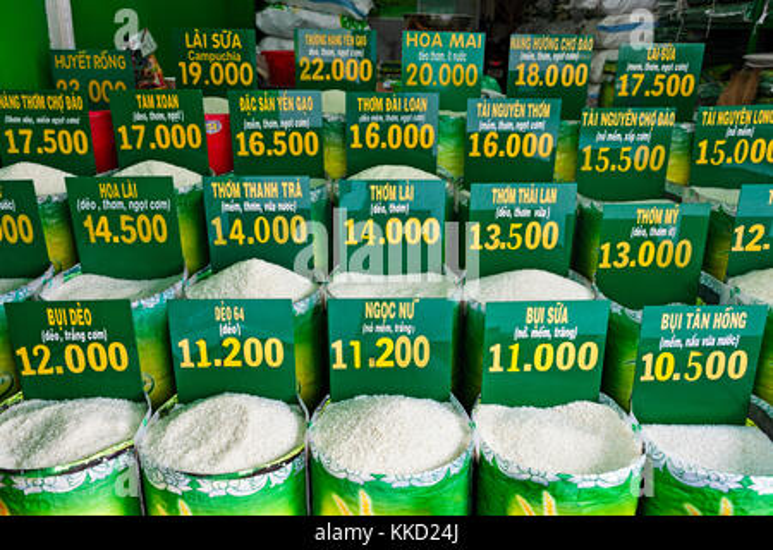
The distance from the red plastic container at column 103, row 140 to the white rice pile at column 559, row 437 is 1.99 m.
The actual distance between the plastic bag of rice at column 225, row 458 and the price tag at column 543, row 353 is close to 0.83 m.
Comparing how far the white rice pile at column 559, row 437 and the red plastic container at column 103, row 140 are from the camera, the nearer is the white rice pile.
